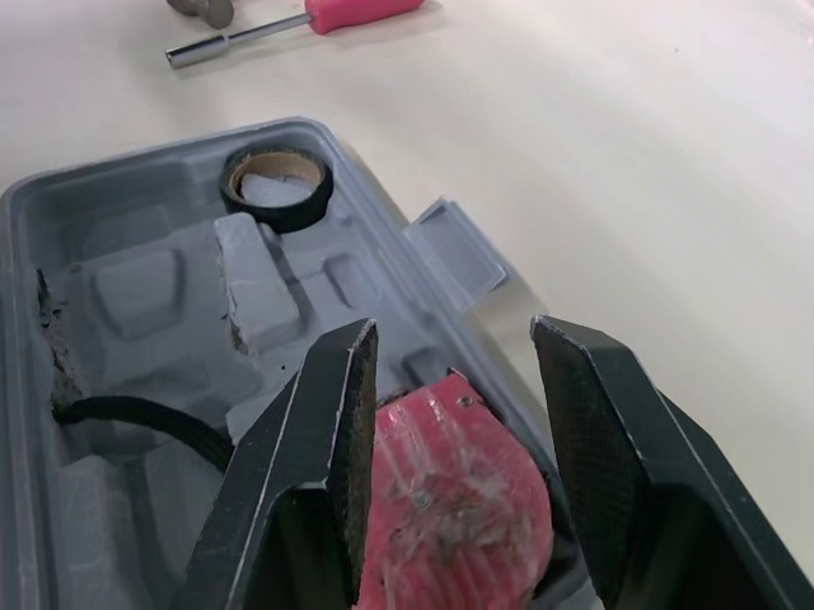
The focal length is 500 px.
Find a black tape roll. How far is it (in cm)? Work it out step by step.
Location: (270, 162)
Opposite edges: (224, 170), (327, 204)
Size in the image = sqrt((327 - 224)**2 + (204 - 170)**2) = 108 px
Physical size ~ 4.3 cm
Depth = focal length * physical size / size in the image = 500 * 4.3 / 108 = 19.9 cm
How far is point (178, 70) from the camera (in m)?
0.281
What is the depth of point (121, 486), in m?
0.135
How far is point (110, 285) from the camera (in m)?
0.179
